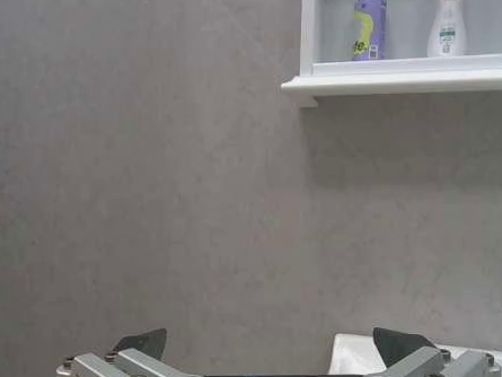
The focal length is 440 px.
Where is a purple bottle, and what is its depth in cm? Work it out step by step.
Position in the image: (370, 11)
Opposite edges: (355, 18), (385, 18)
Apparent size = 385 - 355 = 30 px
Physical size ~ 4.0 cm
Distance from the camera = focal length * physical size / apparent size = 440 * 4.0 / 30 = 58.7 cm
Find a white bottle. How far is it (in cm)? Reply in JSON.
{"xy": [447, 40], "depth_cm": 57.8}
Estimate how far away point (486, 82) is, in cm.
52.8
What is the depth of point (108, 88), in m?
0.816
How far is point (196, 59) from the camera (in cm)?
76.1
